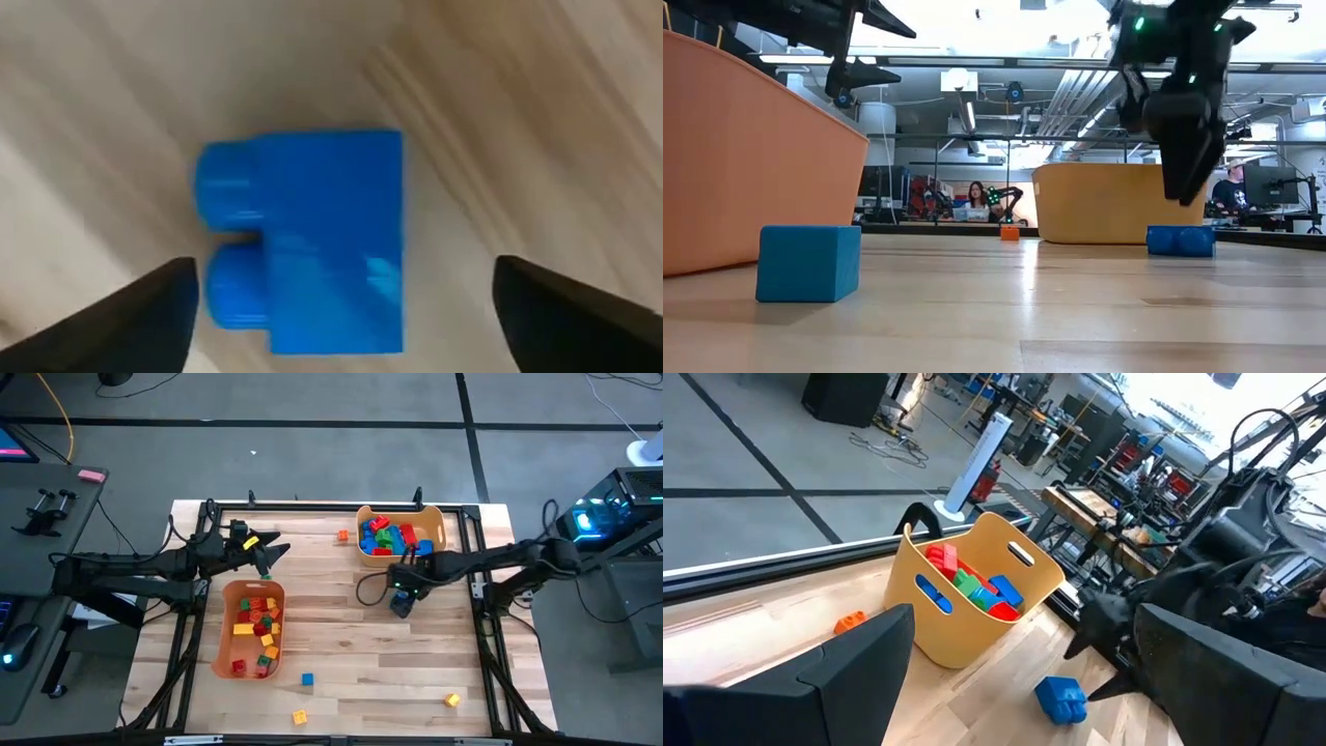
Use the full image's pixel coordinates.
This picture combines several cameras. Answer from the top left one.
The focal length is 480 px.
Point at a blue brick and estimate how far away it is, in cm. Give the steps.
Pixel: (310, 241)
Edge pixels: (298, 131), (301, 354)
Apparent size = √((301 − 298)² + (354 − 131)²) = 223 px
True size ≈ 6.4 cm
Depth = focal length × true size ÷ apparent size = 480 × 6.4 ÷ 223 = 13.8 cm
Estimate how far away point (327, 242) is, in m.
0.13
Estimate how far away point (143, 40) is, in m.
0.15
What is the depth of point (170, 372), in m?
0.09
